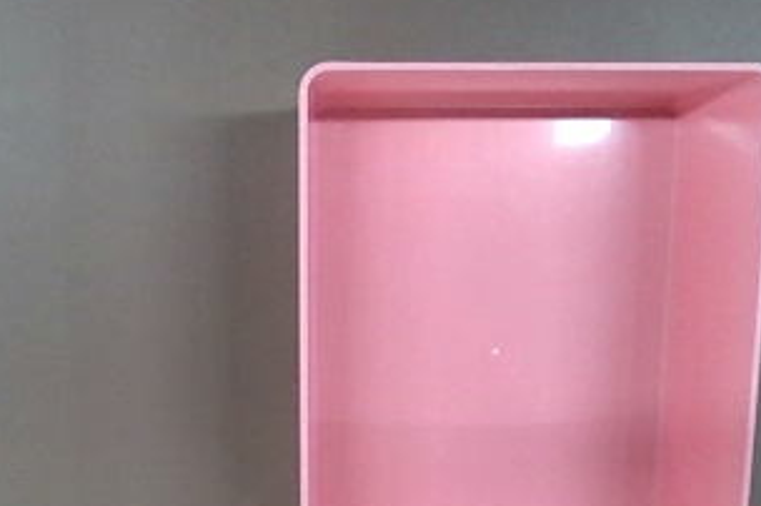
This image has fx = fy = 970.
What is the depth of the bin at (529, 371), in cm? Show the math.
Physical span ≈ 25.8 cm
Opposite edges: (301, 368), (759, 368)
Apparent span = 759 - 301 = 458 px
Depth = focal length × physical span / apparent span = 970 × 25.8 / 458 = 54.6 cm
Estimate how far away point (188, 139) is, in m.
0.57
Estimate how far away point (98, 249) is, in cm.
58.4
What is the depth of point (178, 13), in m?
0.56
